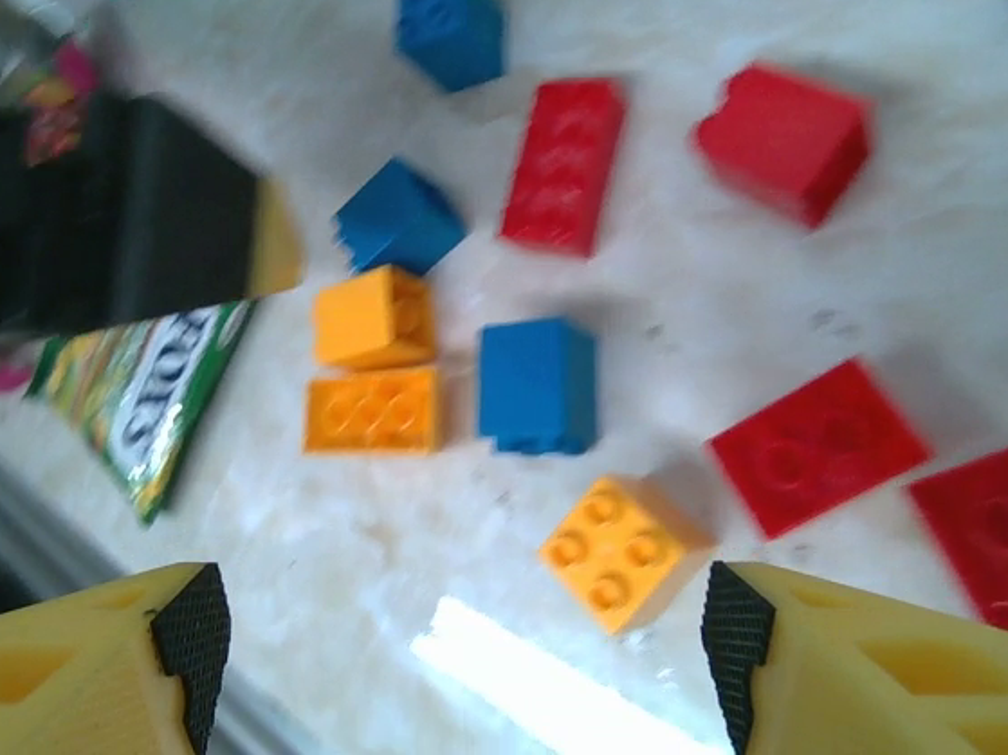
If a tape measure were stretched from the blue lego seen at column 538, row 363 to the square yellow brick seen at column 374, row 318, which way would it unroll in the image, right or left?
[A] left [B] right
A
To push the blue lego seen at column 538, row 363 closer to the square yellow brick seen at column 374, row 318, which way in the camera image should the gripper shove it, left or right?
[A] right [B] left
B
